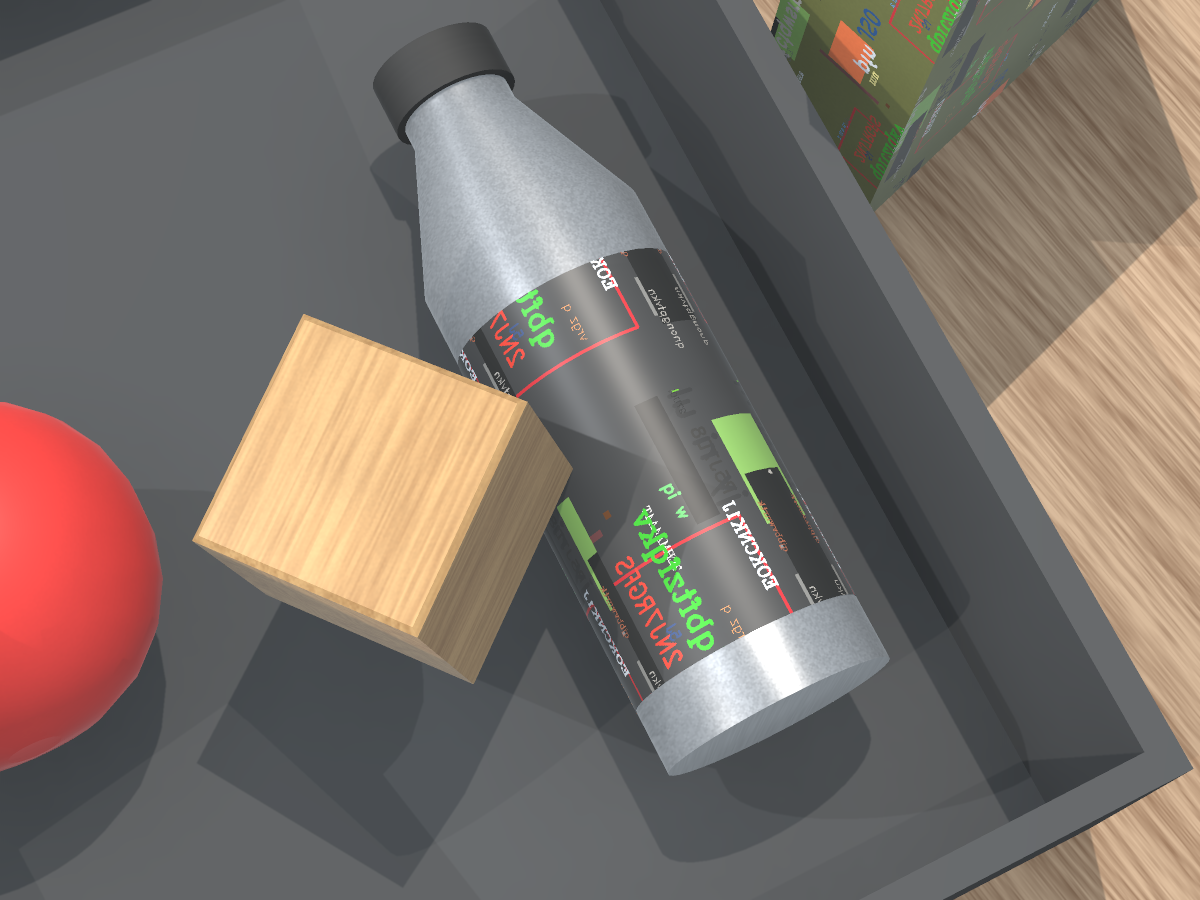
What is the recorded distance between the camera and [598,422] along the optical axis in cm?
50.3

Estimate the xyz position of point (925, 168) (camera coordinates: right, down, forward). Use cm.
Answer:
(8.0, -6.9, 58.7)

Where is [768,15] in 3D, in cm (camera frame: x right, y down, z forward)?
(4.2, -10.8, 59.7)

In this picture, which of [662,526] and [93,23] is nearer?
[662,526]

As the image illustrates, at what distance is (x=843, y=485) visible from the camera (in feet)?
1.828

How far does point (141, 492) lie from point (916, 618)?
0.179m

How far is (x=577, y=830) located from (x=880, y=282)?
0.453 feet

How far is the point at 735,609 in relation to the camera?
1.610ft

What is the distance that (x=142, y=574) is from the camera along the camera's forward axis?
484 mm

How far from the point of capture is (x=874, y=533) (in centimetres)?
55.4

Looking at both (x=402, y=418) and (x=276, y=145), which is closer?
(x=402, y=418)

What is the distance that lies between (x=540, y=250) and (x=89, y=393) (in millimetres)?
115

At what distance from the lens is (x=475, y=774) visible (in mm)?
530

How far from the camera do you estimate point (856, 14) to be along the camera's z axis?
51.0cm

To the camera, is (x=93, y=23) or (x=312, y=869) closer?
(x=312, y=869)

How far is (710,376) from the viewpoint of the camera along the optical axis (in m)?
0.512

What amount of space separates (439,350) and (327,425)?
0.321ft
